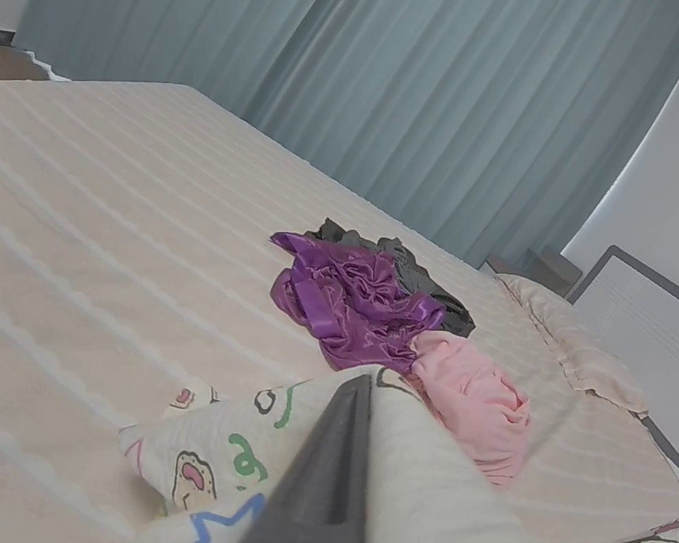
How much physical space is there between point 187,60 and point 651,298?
2.28m

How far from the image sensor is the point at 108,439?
23.8 cm

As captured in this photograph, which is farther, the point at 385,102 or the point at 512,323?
the point at 385,102

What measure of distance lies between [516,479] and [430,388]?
19.7 cm

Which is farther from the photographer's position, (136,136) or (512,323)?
(512,323)

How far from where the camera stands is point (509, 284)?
1.42m

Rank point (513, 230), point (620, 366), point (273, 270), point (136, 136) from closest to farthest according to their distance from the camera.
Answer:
point (273, 270) → point (136, 136) → point (620, 366) → point (513, 230)

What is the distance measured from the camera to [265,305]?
0.50m

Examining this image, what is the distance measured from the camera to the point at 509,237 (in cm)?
175.7

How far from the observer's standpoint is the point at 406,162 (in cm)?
156.4

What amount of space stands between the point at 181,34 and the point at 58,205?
146.4 cm

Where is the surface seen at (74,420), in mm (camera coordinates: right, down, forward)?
(-197, 119, 231)

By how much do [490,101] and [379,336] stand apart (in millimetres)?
1379

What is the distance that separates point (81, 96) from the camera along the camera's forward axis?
2.047 ft

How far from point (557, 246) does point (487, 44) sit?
1152 mm

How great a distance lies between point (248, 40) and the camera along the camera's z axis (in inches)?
53.62

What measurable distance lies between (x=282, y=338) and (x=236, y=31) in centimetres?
150.0

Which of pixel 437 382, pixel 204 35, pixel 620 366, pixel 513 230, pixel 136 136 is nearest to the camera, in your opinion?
pixel 437 382

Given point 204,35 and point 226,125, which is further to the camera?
point 204,35

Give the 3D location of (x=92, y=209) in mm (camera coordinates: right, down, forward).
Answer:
(-330, -69, 420)

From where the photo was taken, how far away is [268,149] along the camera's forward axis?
1158mm

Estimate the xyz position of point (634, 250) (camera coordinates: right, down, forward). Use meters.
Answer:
(1.318, -0.035, 1.294)

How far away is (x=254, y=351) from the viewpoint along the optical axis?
41.8 cm
